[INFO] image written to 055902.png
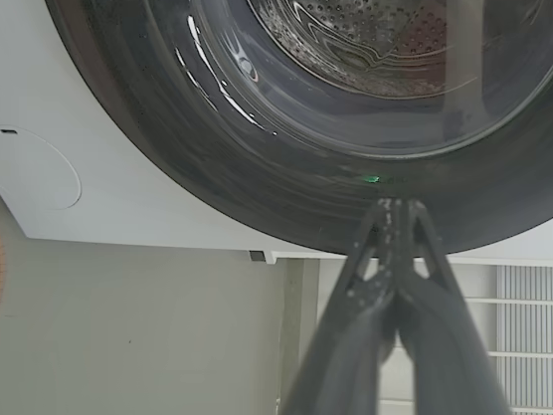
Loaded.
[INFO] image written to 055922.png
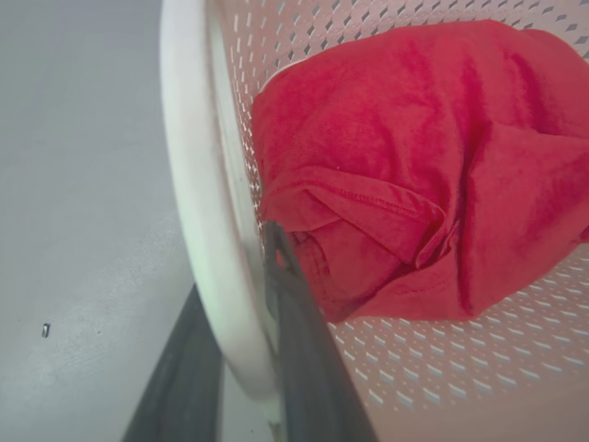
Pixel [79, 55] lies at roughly 22 cm from the camera.
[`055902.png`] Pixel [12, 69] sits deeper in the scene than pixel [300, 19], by 8 cm.
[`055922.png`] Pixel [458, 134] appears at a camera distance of 20 cm.
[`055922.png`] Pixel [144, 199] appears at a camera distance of 23 cm.
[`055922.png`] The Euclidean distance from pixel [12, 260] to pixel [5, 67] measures 16 cm.
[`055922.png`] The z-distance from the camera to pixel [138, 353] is 23 cm.
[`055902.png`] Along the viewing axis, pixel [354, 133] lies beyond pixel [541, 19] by 12 cm.
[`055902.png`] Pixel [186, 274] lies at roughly 106 cm from the camera.
